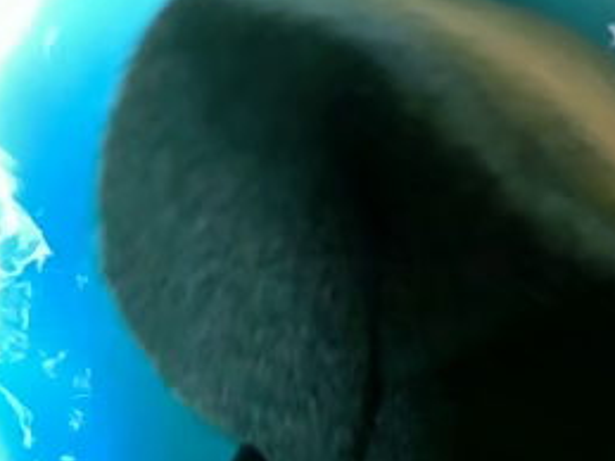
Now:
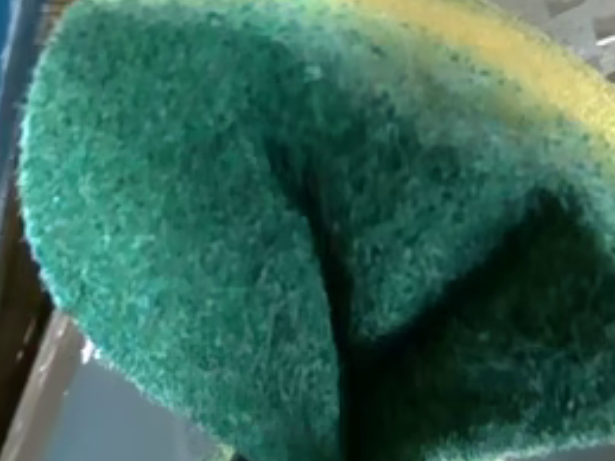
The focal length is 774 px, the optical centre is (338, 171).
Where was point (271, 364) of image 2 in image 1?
moved
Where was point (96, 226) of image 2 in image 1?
moved
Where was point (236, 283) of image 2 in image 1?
moved
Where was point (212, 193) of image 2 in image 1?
moved
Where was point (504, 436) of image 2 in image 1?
moved
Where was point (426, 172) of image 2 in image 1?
moved
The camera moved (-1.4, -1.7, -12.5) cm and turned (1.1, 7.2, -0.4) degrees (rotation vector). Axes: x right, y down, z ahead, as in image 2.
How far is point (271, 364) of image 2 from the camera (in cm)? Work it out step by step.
Same point in image 1: it moved, so can't triangulate
Depth ≈ 7.3 cm
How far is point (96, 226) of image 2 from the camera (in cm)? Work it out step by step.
Same point in image 1: it moved, so can't triangulate
Depth ≈ 7.6 cm
